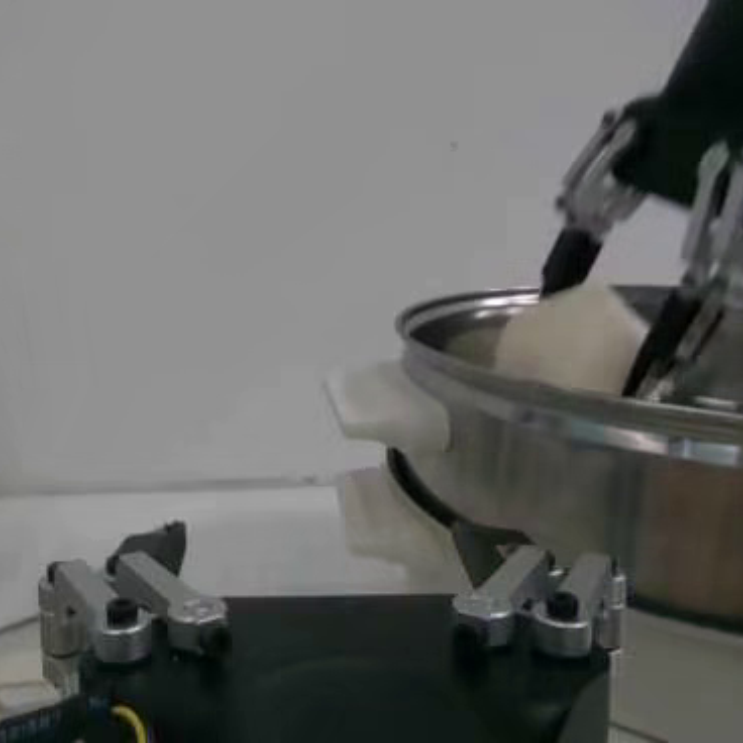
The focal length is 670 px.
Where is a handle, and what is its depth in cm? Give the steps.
Pixel: (390, 414)
Edge pixels: (334, 407), (445, 407)
Size in pixels = 445 − 334 = 111 px
True size ≈ 5.0 cm
Depth = focal length × true size / size in pixels = 670 × 5.0 / 111 = 30.2 cm
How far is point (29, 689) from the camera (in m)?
0.312
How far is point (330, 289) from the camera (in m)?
0.626
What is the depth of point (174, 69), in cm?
56.7
